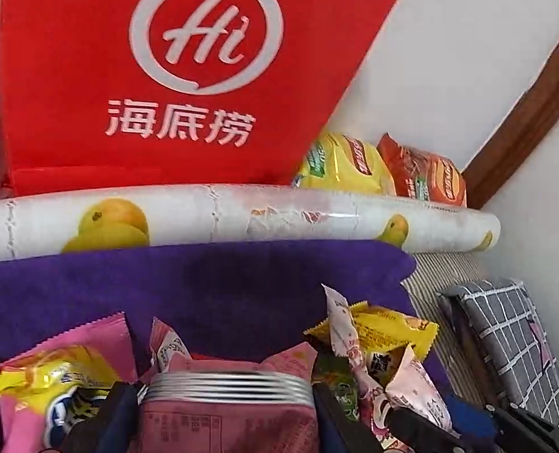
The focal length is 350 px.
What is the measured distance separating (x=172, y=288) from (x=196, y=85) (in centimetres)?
12.6

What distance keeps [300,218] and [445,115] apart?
0.379 m

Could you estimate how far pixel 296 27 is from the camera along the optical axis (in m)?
0.189

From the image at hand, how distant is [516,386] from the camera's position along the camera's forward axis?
0.271 m

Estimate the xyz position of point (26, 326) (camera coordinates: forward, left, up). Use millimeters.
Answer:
(151, 139, -50)

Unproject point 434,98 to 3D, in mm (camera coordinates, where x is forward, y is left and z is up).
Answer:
(448, -224, 191)

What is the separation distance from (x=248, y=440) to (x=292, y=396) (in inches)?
0.75

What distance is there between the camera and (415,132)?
0.491m

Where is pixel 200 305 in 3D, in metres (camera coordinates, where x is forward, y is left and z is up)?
(0.215, 0.050, -0.050)

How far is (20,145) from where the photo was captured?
0.564 ft

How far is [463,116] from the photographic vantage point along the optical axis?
19.67 inches

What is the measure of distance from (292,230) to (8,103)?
20.5 cm

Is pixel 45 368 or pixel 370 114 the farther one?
pixel 370 114

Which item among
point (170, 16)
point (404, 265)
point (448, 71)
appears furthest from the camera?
point (448, 71)

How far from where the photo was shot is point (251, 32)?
0.182 metres

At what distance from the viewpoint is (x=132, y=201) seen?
0.615 ft

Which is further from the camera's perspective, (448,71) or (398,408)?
(448,71)

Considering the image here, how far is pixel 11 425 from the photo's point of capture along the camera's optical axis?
0.273ft

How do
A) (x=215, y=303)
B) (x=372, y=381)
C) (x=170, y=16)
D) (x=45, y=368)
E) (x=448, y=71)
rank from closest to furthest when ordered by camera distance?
(x=45, y=368) < (x=170, y=16) < (x=372, y=381) < (x=215, y=303) < (x=448, y=71)

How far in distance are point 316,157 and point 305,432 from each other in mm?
280

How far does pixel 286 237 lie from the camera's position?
252mm

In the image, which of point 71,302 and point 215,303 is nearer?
point 71,302

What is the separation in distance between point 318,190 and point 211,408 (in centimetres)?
20.9
